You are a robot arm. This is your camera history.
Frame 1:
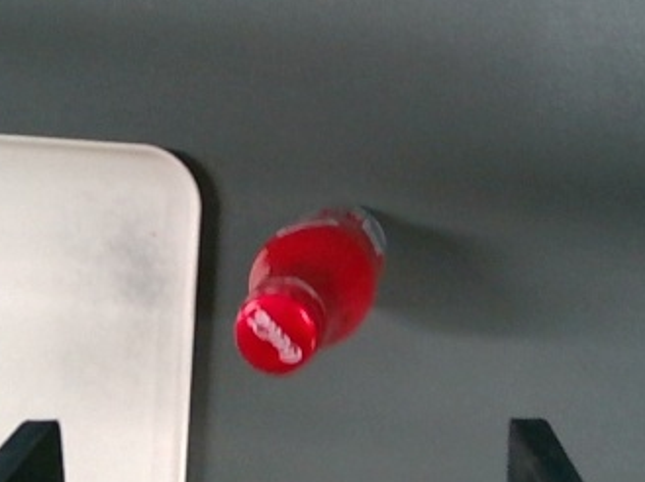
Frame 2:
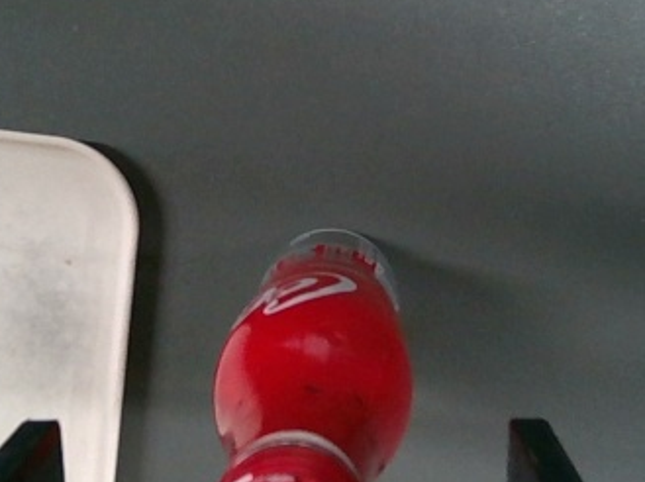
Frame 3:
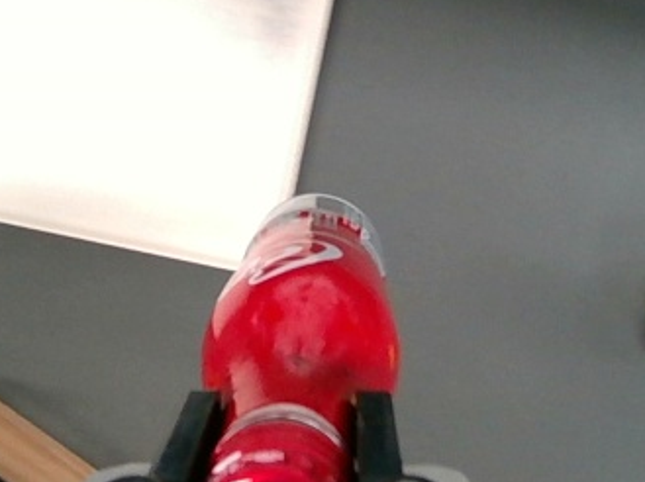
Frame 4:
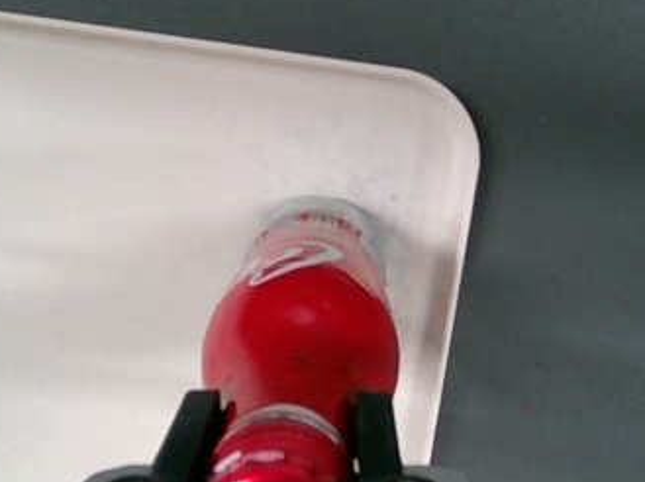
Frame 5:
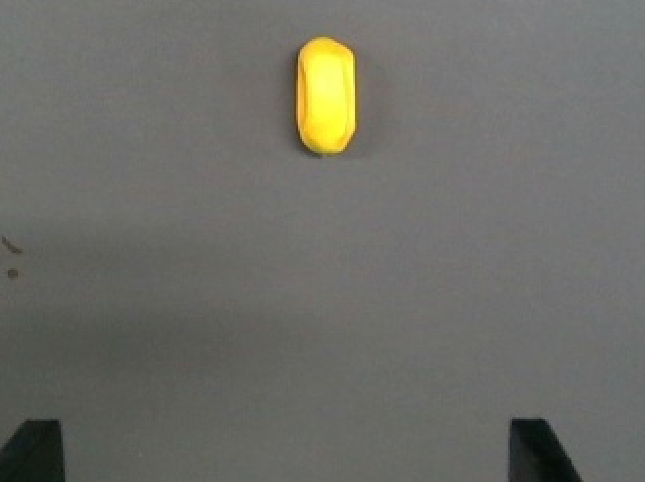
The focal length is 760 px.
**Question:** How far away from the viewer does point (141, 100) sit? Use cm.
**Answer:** 55.8 centimeters.

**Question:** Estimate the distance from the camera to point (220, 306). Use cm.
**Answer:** 60.2 centimeters.

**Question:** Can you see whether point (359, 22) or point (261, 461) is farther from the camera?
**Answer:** Point (261, 461).

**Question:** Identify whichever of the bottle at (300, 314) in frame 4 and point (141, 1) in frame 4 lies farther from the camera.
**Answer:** Point (141, 1) in frame 4.

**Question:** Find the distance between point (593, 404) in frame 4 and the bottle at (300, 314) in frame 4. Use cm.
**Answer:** 19.0 centimeters.

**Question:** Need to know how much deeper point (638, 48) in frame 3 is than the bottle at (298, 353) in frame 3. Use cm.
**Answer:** 39.5 centimeters.

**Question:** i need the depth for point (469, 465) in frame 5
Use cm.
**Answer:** 64.6 centimeters.

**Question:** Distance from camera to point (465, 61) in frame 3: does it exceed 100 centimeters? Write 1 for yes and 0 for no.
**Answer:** 0

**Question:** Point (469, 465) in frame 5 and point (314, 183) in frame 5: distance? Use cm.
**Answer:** 27.3 centimeters.

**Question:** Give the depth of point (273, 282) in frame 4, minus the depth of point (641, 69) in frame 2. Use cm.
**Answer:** -10.6 centimeters.

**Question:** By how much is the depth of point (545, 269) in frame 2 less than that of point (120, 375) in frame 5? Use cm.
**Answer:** 31.1 centimeters.

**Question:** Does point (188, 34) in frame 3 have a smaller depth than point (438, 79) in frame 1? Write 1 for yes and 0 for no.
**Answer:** 0

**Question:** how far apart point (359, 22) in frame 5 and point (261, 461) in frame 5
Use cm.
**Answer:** 36.2 centimeters.

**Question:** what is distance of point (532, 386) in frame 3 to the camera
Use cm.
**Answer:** 61.1 centimeters.

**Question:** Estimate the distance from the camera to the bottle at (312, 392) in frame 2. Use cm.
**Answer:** 16.0 centimeters.

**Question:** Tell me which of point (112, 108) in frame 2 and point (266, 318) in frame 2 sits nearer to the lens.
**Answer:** Point (266, 318) in frame 2.

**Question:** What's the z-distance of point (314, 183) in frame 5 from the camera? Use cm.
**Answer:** 57.8 centimeters.

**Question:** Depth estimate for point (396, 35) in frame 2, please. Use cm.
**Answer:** 28.9 centimeters.

